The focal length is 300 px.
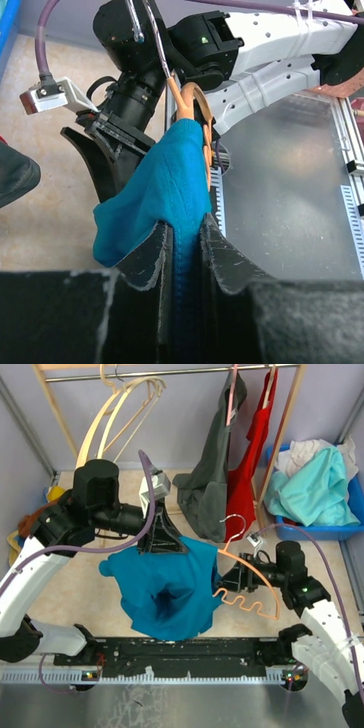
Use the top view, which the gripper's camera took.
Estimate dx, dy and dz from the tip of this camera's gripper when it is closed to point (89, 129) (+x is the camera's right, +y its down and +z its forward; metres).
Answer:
(-0.096, -0.072, 0.148)

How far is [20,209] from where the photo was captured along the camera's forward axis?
0.517 m

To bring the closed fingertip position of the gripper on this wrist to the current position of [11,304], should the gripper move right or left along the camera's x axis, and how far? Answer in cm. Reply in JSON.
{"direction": "left", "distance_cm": 2.2}

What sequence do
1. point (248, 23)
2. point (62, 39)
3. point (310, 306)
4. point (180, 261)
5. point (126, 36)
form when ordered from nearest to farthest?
point (310, 306) < point (180, 261) < point (126, 36) < point (248, 23) < point (62, 39)

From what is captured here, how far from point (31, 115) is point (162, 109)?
0.280m

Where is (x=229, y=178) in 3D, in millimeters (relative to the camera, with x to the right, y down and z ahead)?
(108, -8, 672)

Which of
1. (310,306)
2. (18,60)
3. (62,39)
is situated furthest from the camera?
(62,39)

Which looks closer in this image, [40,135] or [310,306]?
[310,306]

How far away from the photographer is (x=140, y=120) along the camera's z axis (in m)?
0.358

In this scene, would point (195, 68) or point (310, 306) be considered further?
point (195, 68)

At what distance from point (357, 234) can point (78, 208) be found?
25.55 inches

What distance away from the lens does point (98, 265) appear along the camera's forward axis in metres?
0.516

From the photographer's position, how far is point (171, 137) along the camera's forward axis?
0.538 ft

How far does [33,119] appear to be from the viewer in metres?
0.593

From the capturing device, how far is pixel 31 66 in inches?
25.22

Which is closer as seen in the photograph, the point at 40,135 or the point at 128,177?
the point at 128,177

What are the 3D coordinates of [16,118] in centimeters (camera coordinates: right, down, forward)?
(-32.5, -12.4, 58.3)

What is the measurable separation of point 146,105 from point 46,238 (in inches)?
12.10

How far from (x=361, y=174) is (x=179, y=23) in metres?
0.681

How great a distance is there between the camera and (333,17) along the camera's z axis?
380mm

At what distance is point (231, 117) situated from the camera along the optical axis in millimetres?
514

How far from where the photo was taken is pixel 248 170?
69.7cm

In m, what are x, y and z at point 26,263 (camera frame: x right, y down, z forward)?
(-0.255, 0.134, 0.486)

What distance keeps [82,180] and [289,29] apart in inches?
16.92

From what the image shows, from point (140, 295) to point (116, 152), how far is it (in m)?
0.288

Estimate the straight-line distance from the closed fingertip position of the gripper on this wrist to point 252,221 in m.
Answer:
0.518

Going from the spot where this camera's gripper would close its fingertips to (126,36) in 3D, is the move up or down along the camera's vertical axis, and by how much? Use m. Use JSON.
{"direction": "up", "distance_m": 0.161}
